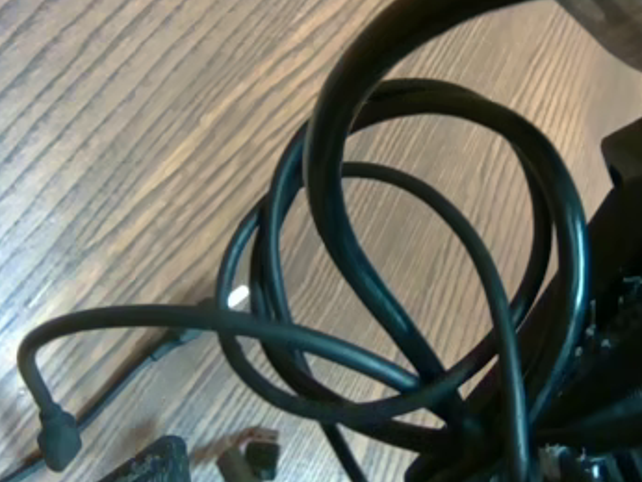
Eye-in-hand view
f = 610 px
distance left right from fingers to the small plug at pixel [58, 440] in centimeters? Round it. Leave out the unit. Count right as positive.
-12
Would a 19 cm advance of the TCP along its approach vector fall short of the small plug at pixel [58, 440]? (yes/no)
No
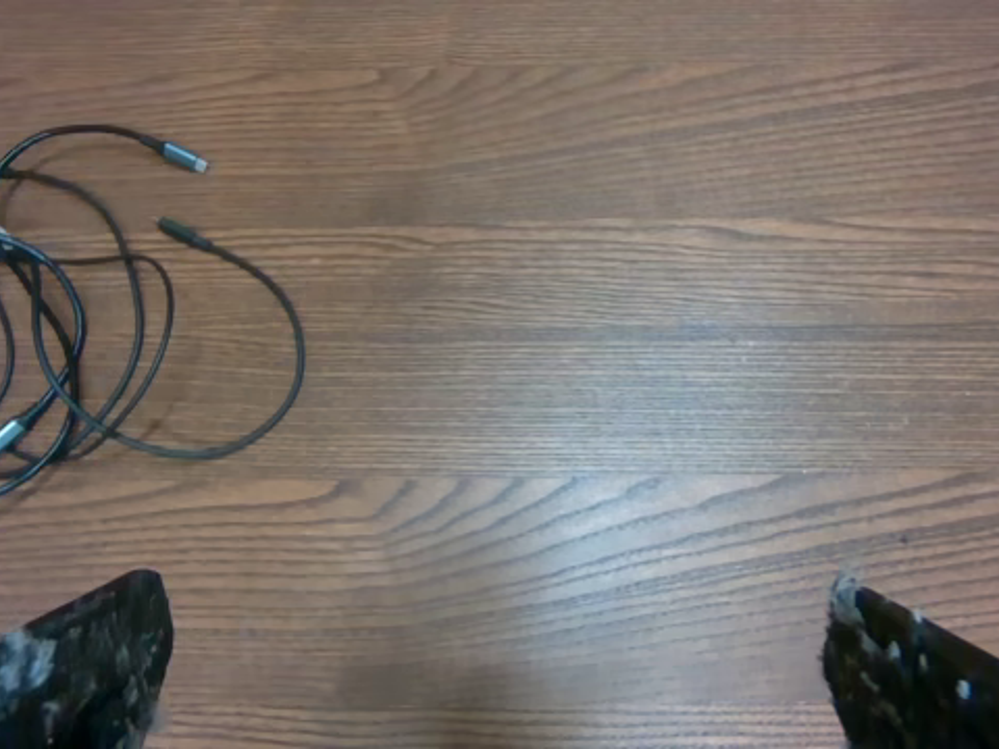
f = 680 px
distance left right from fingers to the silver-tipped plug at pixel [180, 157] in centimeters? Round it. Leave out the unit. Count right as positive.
-21
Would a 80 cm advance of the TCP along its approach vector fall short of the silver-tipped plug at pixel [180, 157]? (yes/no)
No
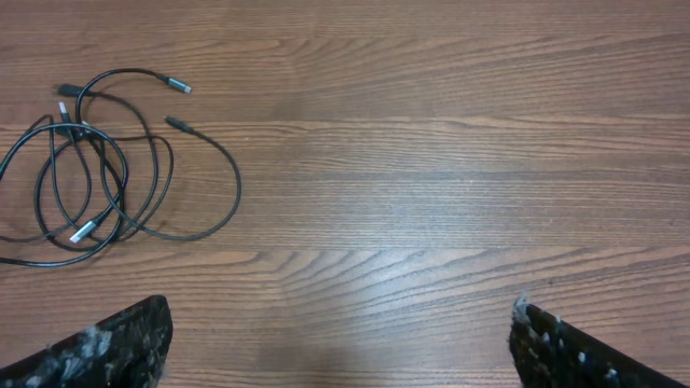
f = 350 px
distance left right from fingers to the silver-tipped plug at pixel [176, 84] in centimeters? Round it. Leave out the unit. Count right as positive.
-22
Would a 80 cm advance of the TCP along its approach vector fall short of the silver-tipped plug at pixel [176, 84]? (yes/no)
No
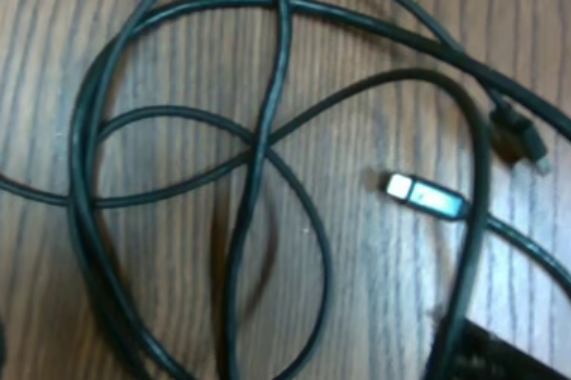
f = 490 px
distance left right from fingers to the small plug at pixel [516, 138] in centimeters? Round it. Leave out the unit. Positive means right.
10
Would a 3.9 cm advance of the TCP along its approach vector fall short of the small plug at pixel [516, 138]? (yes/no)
Yes
